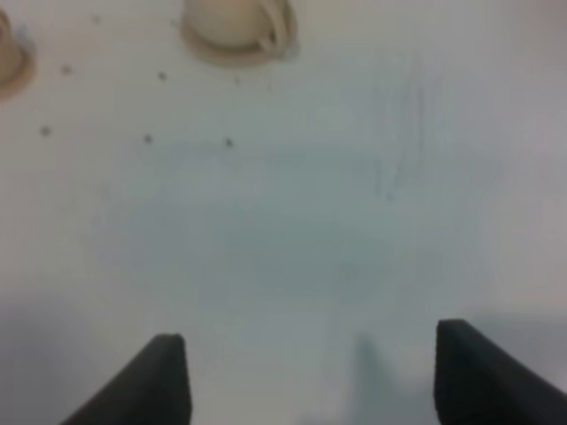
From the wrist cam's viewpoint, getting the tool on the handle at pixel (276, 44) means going up.
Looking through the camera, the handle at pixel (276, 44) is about 48.2 cm away.
